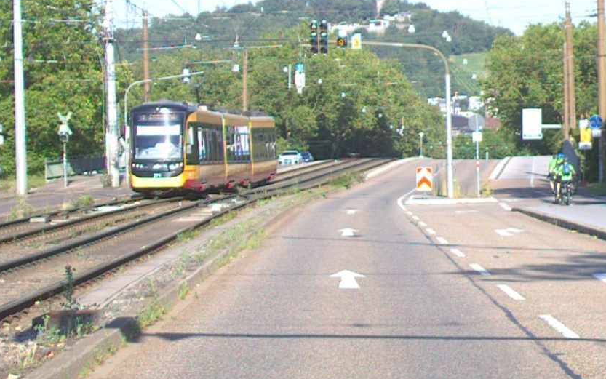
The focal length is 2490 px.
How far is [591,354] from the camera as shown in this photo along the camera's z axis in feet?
65.3

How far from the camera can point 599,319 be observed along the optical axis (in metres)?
24.1

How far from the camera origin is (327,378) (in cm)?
1745

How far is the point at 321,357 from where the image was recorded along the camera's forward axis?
1942 centimetres

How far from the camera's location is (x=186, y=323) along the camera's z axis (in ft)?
76.6

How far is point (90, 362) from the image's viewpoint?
16977 millimetres

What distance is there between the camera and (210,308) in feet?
84.5

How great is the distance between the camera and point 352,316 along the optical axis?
24388 millimetres

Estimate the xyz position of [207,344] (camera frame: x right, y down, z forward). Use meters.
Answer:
(-0.78, 1.26, 20.42)

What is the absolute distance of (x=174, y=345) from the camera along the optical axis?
66.9 feet
